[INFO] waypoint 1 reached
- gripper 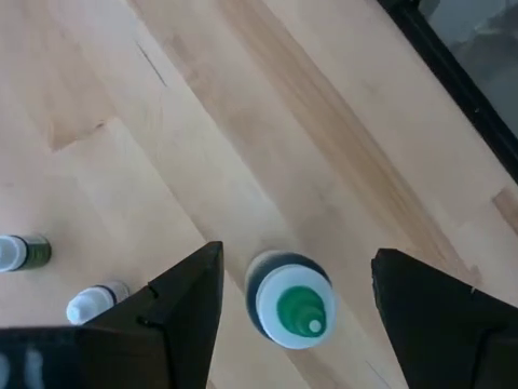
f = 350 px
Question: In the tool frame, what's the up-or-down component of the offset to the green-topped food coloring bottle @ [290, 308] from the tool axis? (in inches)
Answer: down 0.6

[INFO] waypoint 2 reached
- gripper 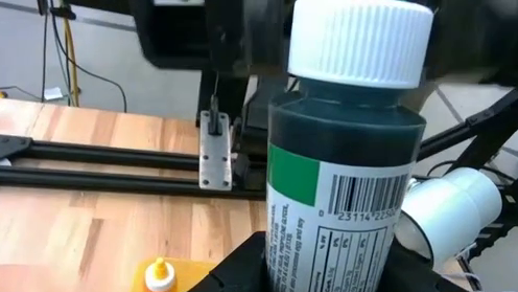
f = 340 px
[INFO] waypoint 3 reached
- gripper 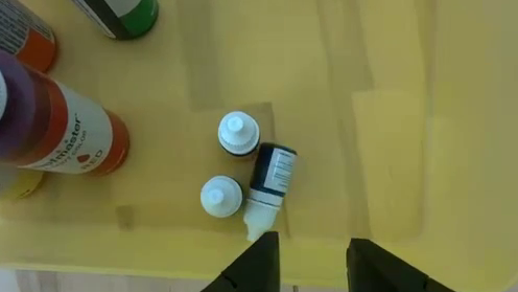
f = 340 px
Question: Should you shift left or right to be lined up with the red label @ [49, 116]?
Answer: left

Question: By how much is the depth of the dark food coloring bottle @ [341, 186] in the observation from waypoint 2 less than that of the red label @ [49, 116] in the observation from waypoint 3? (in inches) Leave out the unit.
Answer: 1.7

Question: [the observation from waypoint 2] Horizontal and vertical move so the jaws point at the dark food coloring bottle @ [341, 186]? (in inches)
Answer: right 0.0, then up 1.3

